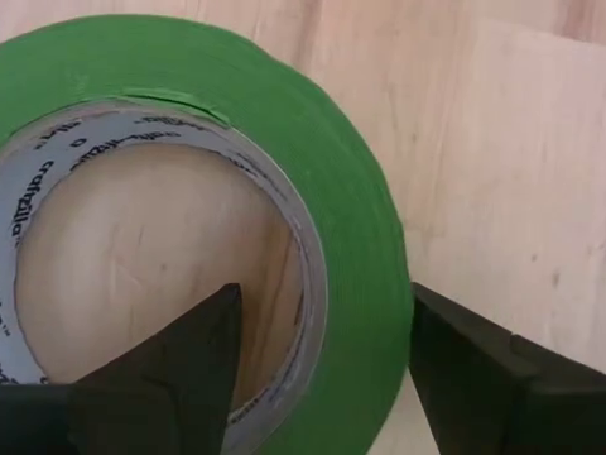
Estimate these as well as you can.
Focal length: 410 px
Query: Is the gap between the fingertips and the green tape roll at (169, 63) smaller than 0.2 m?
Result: Yep.
